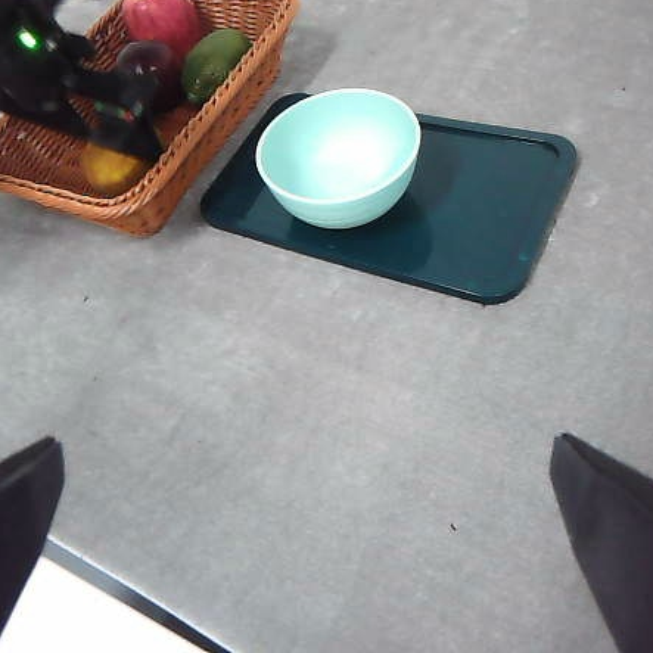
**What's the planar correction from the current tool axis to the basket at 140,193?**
left: 12.1 cm, down: 3.3 cm

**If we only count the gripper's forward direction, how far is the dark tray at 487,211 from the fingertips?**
37.1 cm

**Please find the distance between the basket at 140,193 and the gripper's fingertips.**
39.6 cm

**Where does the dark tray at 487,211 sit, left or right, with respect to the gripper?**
right

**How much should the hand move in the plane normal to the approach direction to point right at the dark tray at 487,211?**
right: 13.2 cm, down: 4.5 cm

